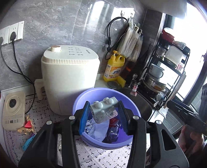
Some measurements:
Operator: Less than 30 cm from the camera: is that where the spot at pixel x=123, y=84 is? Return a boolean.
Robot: False
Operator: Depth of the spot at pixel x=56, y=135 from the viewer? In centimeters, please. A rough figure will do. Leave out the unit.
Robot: 6
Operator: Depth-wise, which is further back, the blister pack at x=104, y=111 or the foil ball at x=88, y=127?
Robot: foil ball
